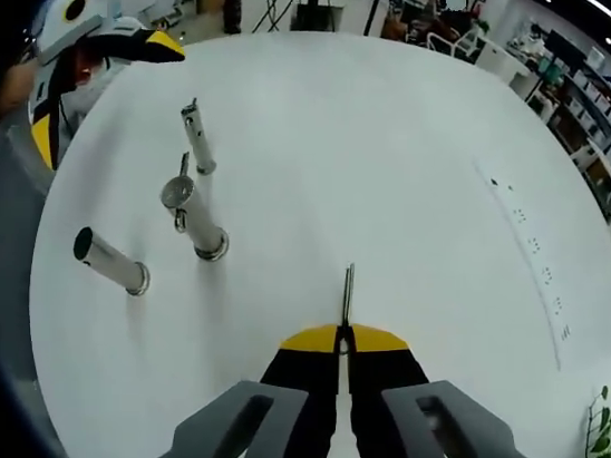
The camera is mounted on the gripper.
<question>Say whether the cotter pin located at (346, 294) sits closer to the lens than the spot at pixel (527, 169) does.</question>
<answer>yes</answer>
